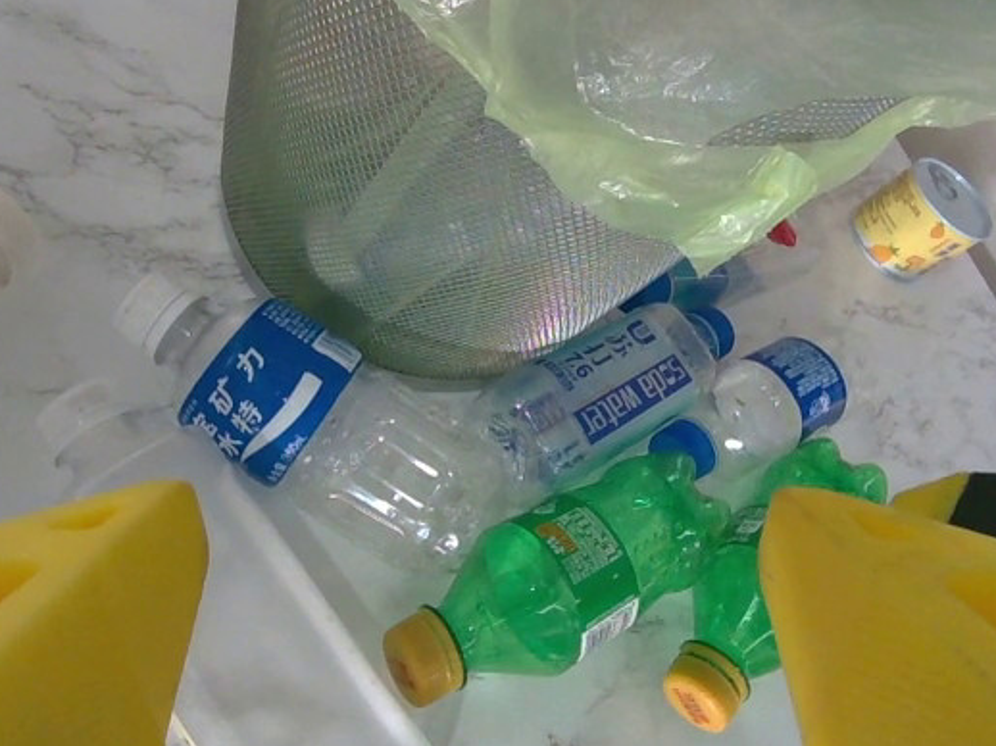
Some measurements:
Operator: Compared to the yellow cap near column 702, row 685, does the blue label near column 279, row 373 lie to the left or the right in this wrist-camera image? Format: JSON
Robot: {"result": "left"}
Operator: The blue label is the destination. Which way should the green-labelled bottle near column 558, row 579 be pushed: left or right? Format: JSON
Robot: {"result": "left"}
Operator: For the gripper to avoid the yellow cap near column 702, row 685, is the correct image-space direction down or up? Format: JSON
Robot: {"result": "up"}
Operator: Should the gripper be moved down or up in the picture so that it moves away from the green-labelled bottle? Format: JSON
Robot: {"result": "up"}
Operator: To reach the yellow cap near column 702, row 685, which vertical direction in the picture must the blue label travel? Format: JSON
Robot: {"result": "down"}
